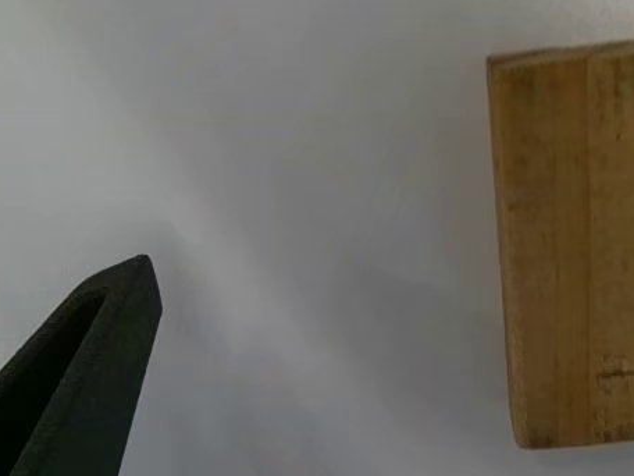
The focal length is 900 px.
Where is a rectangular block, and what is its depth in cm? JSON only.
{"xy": [598, 109], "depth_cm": 13.2}
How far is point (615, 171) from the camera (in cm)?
13.5
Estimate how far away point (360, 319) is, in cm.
17.3
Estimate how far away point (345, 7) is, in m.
0.154
